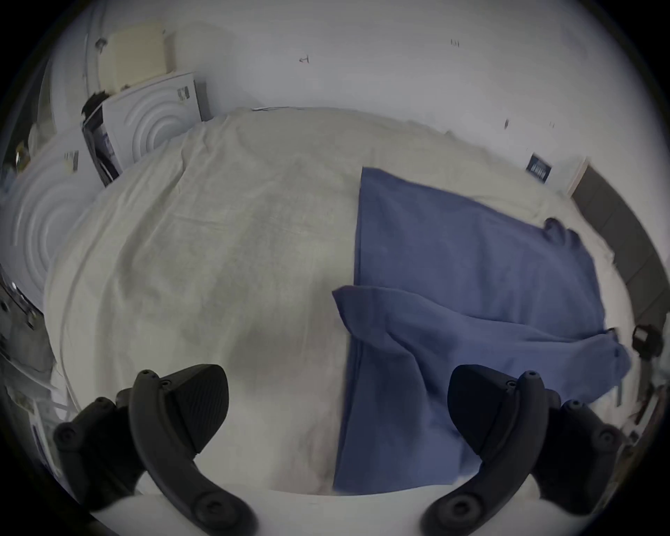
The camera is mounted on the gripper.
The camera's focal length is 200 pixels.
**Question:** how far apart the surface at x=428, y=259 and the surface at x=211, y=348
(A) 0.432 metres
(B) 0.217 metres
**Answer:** B

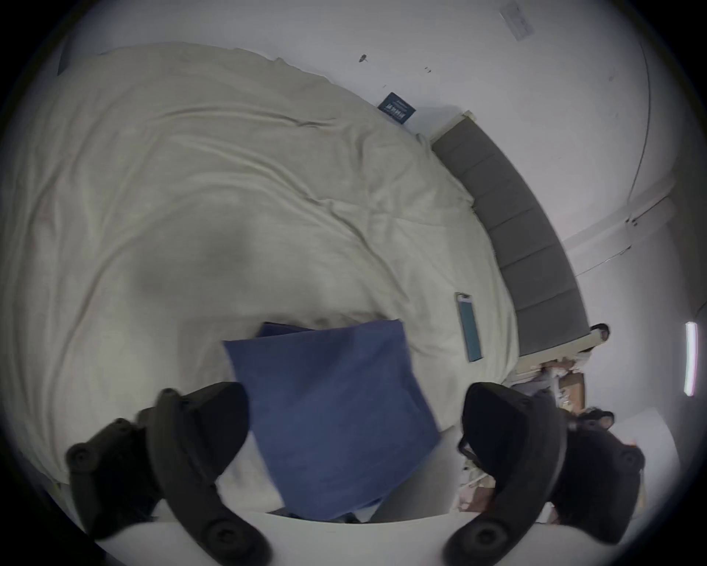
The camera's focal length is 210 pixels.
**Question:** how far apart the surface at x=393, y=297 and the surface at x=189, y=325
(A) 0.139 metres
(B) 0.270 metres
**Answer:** B

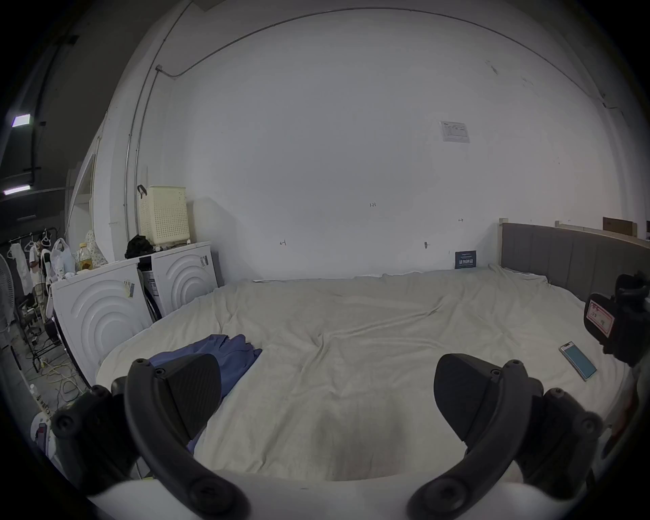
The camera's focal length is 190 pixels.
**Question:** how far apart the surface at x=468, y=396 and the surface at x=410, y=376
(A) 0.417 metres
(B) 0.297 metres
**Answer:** A

